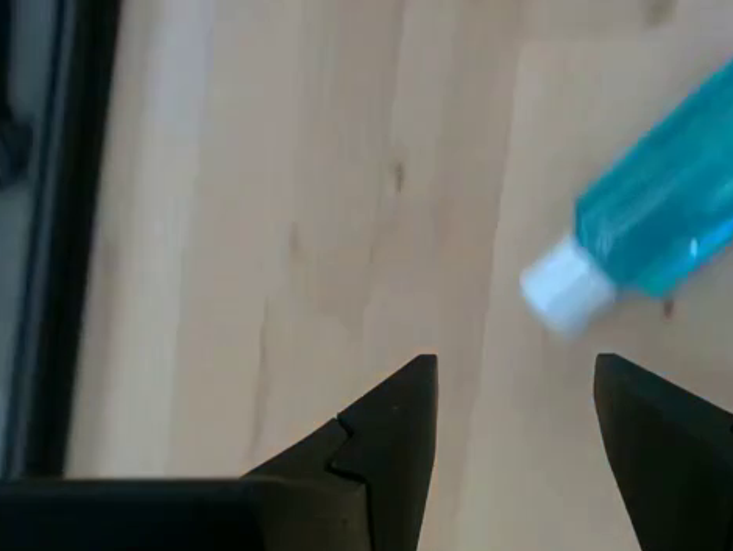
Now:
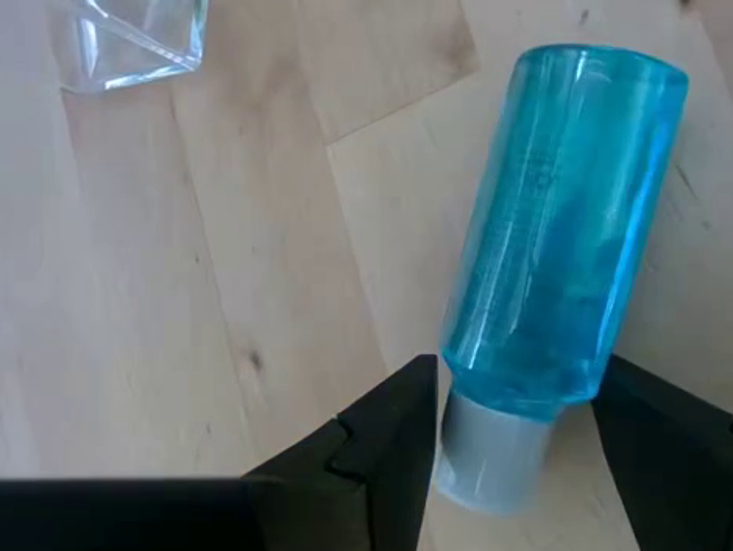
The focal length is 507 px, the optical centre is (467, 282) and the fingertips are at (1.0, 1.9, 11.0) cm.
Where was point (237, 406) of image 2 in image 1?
[372, 202]
